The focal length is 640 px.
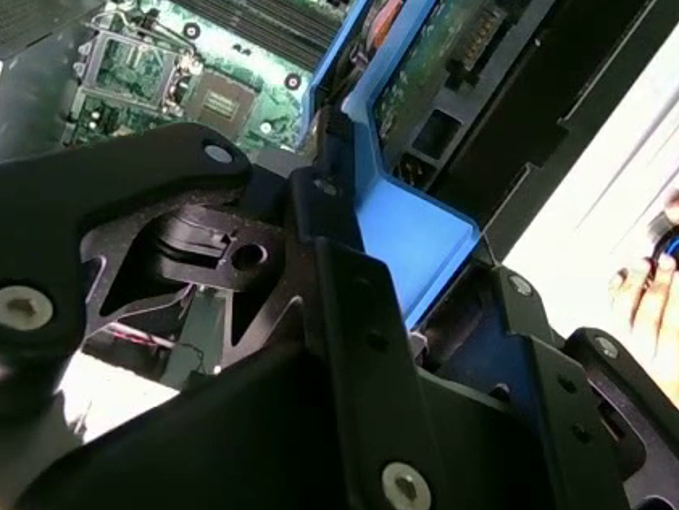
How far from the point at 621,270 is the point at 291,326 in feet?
1.65

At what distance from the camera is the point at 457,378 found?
0.396 ft

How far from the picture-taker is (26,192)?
0.08m

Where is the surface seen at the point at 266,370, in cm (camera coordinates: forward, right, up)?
(8.1, -0.9, -1.4)

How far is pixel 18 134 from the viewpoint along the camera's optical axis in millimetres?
361

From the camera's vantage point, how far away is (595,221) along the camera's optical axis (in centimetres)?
51.3

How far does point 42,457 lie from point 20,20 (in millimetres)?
335

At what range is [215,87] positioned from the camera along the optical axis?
1.422 ft

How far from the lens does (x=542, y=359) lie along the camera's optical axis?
101mm

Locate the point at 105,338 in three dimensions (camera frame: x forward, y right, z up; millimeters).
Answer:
(368, -133, -47)

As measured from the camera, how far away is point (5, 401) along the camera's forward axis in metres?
0.07

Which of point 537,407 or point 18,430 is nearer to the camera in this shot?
point 18,430

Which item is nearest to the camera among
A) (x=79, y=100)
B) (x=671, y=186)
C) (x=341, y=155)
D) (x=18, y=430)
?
(x=18, y=430)

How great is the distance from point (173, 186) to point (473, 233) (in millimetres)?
63

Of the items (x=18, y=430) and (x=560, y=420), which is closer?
(x=18, y=430)

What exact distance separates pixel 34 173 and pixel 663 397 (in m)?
0.11

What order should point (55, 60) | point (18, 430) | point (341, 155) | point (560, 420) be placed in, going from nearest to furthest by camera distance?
point (18, 430)
point (560, 420)
point (341, 155)
point (55, 60)

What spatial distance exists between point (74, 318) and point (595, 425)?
0.07 meters

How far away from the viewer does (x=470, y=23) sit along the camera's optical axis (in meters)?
0.13

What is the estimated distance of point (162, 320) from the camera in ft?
1.27

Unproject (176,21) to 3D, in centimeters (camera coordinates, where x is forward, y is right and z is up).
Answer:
(41.4, -10.7, 15.4)

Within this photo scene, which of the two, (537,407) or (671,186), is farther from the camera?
(671,186)

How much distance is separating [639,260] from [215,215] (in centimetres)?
49.1
